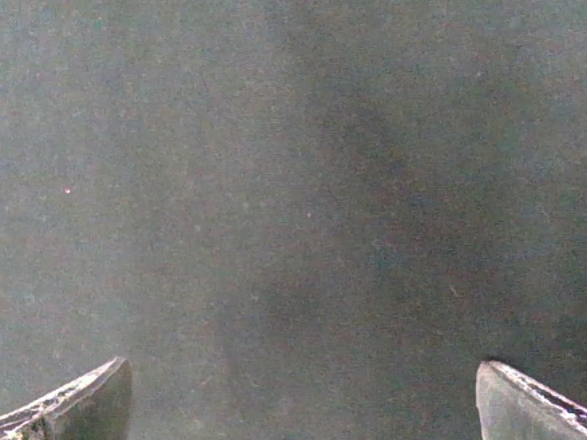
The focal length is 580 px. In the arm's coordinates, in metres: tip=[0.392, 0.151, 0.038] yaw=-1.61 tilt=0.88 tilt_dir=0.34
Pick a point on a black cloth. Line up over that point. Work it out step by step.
Black cloth: pixel (309, 186)
Going straight down, the gripper lands at: (336, 359)
Error right in the picture ≈ -0.008 m
Error up in the picture ≈ 0.050 m
Picture right, in the arm's axes = (cos(yaw), sin(yaw)) = (cos(-1.61), sin(-1.61)) = (-0.039, -0.999)
Picture up, in the arm's axes = (-sin(yaw), cos(yaw)) = (0.999, -0.039)
Move = error right × picture right + error up × picture up = -0.008 × (-0.039, -0.999) + 0.050 × (0.999, -0.039) = (0.050, 0.006) m
New position = tip + move = (0.392, 0.151) + (0.050, 0.006) = (0.442, 0.157) m
Distance to move = √(0.050² + 0.006²) = 0.050 m
Lined up already (within 0.02 m)? 0.050 ≥ 0.02, so no
